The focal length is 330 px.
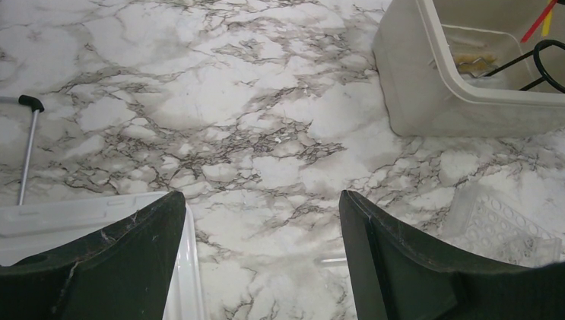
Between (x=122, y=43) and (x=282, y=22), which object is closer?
(x=122, y=43)

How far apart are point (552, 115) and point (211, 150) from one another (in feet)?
1.388

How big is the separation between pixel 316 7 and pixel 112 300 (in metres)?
0.522

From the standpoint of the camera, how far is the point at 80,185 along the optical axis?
338mm

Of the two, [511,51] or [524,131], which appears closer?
[524,131]

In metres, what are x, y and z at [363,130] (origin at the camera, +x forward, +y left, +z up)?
(0.450, -0.110, 0.041)

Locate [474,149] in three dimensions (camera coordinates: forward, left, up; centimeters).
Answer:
(48.8, -28.4, 1.6)

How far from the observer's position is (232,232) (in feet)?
1.177

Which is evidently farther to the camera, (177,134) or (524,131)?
(524,131)

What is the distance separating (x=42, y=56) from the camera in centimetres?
37.8

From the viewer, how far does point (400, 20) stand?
1.371 ft

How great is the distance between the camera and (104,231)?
0.312 feet

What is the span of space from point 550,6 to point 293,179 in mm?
361

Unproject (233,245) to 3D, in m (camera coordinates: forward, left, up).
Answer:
(0.354, 0.052, -0.091)

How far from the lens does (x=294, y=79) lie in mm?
453

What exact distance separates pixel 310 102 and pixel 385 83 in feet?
0.378

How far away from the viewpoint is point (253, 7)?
0.483 metres

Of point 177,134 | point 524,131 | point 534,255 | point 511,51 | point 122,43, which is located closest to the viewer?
point 177,134

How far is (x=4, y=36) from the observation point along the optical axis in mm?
375

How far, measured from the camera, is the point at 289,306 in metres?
0.346

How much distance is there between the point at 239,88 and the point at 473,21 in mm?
387

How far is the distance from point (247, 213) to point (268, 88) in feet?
0.557

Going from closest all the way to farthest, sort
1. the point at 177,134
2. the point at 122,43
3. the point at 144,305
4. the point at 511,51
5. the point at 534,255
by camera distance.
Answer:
the point at 144,305 < the point at 177,134 < the point at 122,43 < the point at 534,255 < the point at 511,51
